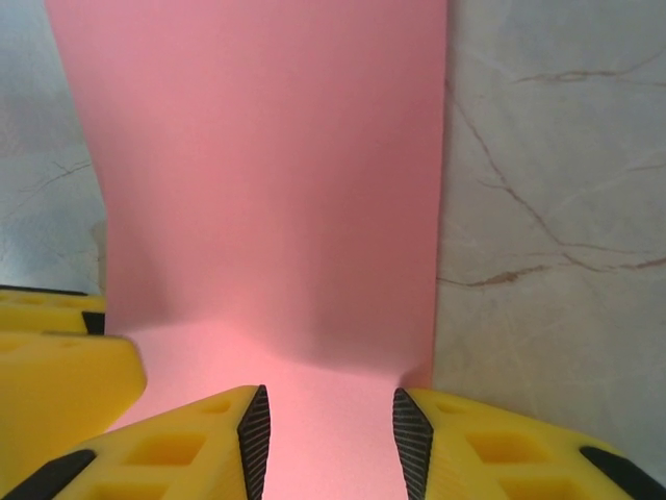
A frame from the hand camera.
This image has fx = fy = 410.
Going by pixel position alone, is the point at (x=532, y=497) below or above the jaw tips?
Below

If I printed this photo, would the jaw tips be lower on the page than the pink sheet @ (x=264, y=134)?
Yes

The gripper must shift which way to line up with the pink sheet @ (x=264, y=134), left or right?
Left

